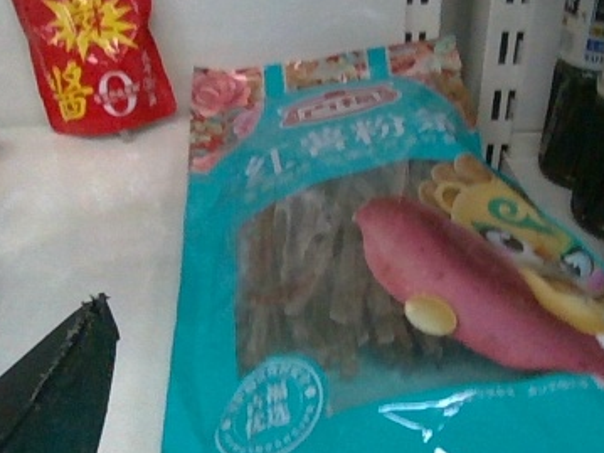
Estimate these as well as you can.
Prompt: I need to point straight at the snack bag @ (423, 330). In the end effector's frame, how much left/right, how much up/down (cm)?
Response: You'd move 2.8 cm to the right and 11.2 cm down.

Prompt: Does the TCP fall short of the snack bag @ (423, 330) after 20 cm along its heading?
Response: No.

